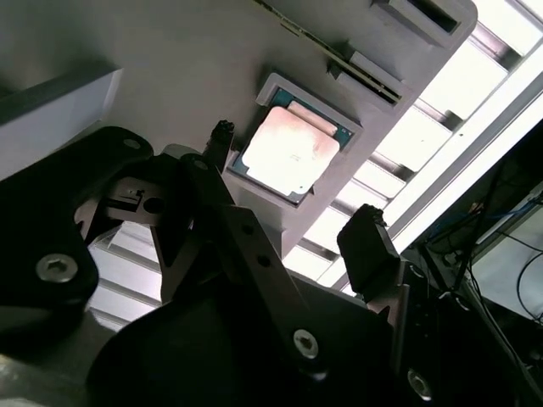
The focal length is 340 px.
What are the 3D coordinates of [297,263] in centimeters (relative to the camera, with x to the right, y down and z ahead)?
(2.1, 4.7, 25.6)

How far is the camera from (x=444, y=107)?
7.46 inches

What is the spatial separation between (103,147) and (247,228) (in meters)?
0.047

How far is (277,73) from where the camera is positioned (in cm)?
16.5

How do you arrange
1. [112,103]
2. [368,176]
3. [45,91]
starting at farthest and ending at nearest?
[368,176], [112,103], [45,91]

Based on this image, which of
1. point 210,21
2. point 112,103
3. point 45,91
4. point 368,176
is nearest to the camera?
point 45,91

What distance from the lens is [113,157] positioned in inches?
3.62

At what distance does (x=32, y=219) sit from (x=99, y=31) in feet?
0.463

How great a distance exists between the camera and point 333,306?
0.281ft

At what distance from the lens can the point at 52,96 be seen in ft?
0.424

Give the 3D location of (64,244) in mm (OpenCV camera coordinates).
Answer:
(-39, 8, 63)

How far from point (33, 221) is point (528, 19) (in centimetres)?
22.2

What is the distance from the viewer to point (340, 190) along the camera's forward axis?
212 millimetres

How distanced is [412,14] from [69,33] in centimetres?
16.3

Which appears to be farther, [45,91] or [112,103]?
[112,103]

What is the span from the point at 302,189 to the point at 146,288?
163 millimetres

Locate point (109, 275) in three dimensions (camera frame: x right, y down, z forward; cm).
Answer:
(-12.8, 5.8, 26.6)

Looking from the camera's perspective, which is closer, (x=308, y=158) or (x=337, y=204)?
(x=308, y=158)

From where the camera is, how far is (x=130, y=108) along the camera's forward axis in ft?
0.614

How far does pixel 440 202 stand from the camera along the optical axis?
0.730 ft

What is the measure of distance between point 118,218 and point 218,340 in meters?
0.050

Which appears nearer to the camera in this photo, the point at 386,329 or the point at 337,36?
the point at 386,329

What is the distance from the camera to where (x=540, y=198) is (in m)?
0.892
